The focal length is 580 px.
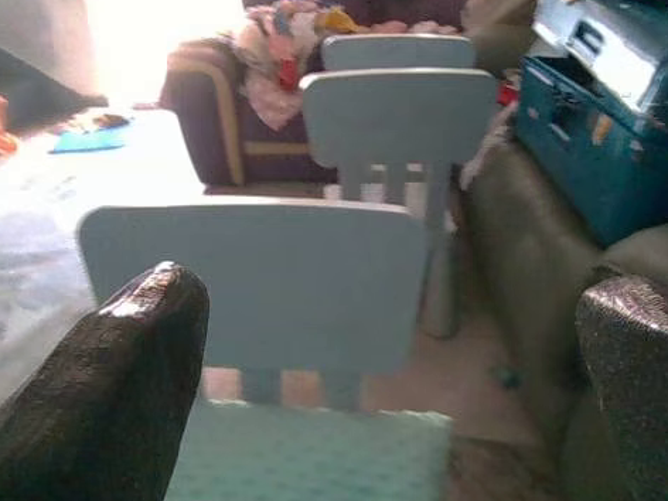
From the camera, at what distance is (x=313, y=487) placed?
509mm

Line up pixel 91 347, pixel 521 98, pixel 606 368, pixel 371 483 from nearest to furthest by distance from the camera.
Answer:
pixel 91 347 < pixel 606 368 < pixel 371 483 < pixel 521 98

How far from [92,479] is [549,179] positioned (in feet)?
3.69

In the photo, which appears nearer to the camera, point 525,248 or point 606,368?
point 606,368

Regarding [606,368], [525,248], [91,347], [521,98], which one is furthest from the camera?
[521,98]

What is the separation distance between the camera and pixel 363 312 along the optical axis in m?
0.62

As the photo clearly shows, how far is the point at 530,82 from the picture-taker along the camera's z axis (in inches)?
46.77

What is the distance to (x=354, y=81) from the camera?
3.459 feet

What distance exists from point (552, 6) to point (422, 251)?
0.81m

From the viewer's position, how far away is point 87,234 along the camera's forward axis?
61.2 centimetres

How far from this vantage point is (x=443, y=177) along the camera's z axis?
1.20 m

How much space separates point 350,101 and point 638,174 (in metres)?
0.53

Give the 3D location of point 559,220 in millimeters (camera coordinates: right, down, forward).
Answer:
(379, -53, 954)

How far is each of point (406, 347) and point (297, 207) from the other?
19.7 centimetres

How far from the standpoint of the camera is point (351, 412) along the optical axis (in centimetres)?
60.8

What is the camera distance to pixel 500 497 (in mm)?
1007

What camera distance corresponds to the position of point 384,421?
1.947ft

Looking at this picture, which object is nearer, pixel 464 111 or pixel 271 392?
pixel 271 392

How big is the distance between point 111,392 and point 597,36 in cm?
102.7

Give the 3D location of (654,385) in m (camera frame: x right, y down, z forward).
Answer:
(0.044, 0.018, 0.077)

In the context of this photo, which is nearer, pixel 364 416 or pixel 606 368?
pixel 606 368

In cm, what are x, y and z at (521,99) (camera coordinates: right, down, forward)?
(41.0, -33.2, 124.8)

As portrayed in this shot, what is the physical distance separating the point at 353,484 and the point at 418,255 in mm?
234
